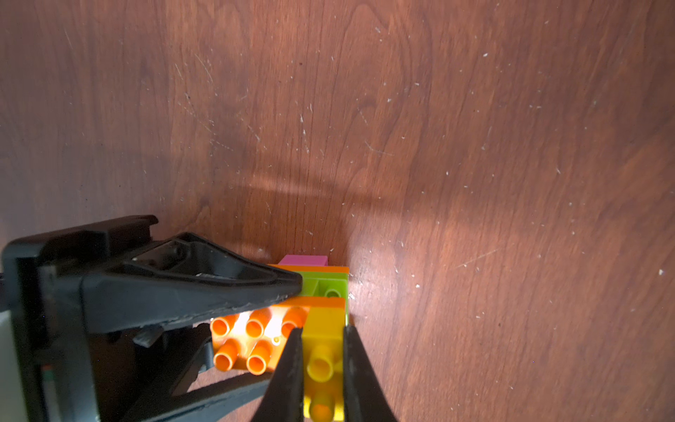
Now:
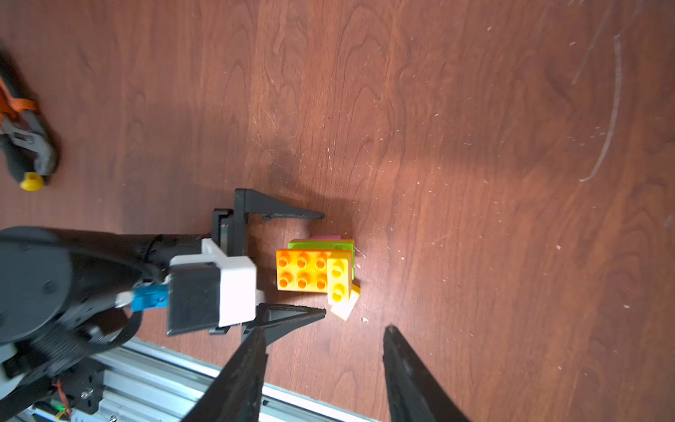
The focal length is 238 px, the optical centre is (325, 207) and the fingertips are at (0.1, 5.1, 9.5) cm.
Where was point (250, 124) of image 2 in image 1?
[171, 77]
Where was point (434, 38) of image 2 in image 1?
out of view
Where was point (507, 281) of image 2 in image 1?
[573, 319]
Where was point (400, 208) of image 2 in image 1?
[416, 212]
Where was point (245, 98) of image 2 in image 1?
[158, 31]
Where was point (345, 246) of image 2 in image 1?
[334, 284]
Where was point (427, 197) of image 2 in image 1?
[460, 196]
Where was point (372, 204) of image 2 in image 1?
[373, 207]
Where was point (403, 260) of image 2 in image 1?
[419, 288]
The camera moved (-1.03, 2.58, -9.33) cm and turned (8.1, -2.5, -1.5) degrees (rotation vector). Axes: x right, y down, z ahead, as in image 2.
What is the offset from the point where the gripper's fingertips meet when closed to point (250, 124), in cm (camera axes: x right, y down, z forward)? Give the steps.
In image 1: (171, 77)
Lens distortion: small
Corrected for the turn = (171, 77) rotated by (-8.1, 2.5, 1.5) degrees = (197, 117)
Disparity in x = 197 - 250 = -53 px
Pixels from centre = 197 - 325 = -128 px
Depth = (focal length · move right - pixels from centre · move ahead) / disparity = (238 · (-1.03) - (-128) · (-9.33)) / (-53) = (-245.14 - 1194.24) / (-53) = -1439.38 / (-53) = 27.2 cm
Right of the camera ≈ -8.7 cm
Down from the camera ≈ -8.8 cm
Offset = (right, down, depth) - fingertips = (-8.7, -8.8, 27.2) - (0.1, 5.1, 9.5) = (-8.8, -13.9, 17.7) cm
If I closed now, would that point be between the fingertips? no
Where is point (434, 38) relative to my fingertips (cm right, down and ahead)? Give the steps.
In image 1: out of view, so can't triangulate
Depth ≈ 23.1 cm
Right of the camera ≈ 10.6 cm
Down from the camera ≈ -15.4 cm
Offset = (right, down, depth) - fingertips = (10.6, -15.4, 23.1) - (0.1, 5.1, 9.5) = (10.5, -20.5, 13.6) cm
If I closed now, would that point be between the fingertips? no
